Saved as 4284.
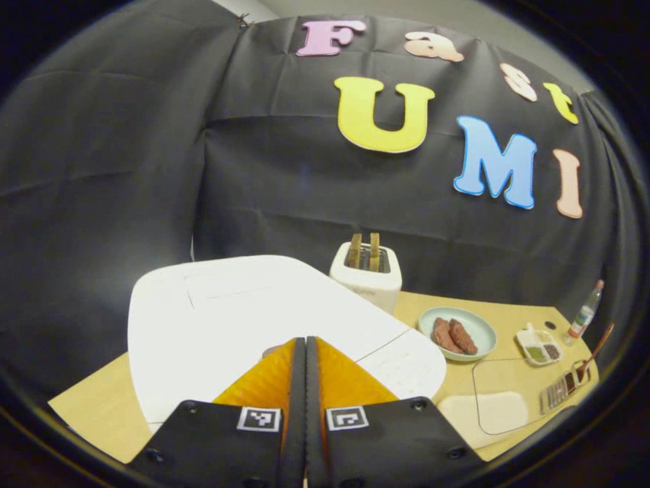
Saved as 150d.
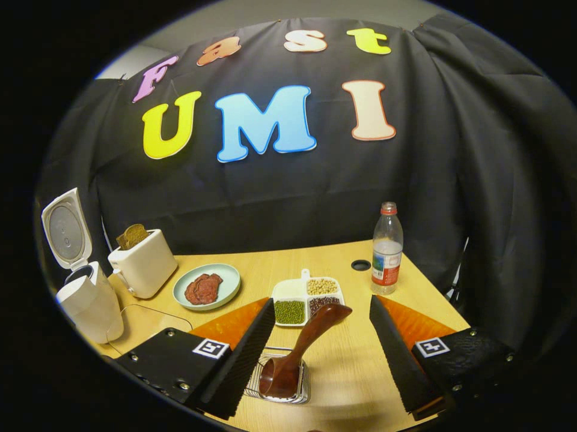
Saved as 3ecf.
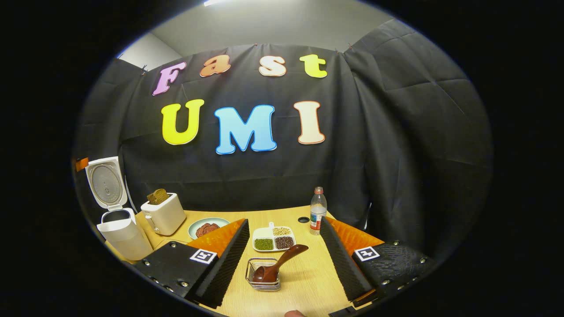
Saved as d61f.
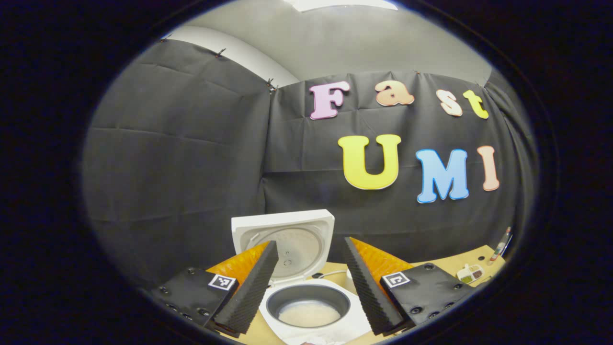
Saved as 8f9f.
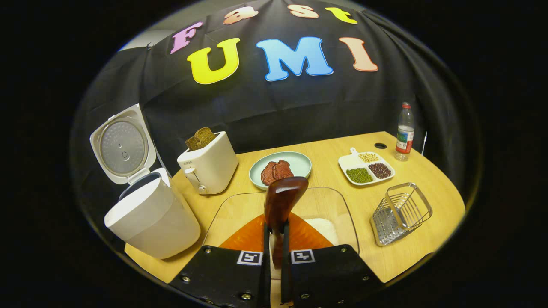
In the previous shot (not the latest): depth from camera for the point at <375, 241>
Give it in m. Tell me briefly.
That's 0.711 metres.
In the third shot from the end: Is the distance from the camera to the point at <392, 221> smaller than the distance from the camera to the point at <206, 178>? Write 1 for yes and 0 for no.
1
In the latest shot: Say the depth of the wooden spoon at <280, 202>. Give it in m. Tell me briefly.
It's roughly 0.085 metres from the lens.
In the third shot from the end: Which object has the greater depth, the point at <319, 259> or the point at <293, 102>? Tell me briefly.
The point at <293, 102>.
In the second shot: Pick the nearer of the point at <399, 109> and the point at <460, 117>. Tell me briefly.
Pretty sure it's the point at <460, 117>.
